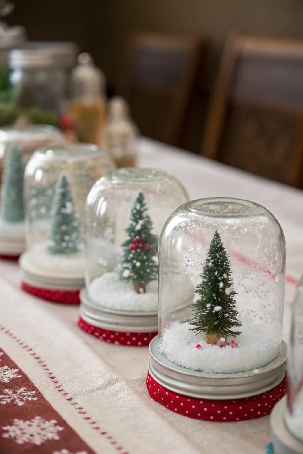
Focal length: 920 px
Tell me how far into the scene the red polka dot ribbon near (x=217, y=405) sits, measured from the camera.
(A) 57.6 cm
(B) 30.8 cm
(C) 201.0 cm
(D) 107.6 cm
(A)
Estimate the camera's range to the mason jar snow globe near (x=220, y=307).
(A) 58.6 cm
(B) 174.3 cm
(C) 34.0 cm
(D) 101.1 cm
(A)
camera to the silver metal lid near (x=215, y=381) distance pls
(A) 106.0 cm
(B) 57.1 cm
(B)
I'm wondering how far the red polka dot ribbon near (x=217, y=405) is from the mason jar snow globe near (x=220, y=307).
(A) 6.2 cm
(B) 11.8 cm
(A)
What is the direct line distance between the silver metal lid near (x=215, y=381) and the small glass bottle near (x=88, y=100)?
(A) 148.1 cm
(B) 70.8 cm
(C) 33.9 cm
(B)
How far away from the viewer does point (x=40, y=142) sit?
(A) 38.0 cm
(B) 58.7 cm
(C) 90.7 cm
(C)
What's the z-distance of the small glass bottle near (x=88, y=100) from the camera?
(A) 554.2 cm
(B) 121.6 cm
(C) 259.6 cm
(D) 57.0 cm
(B)
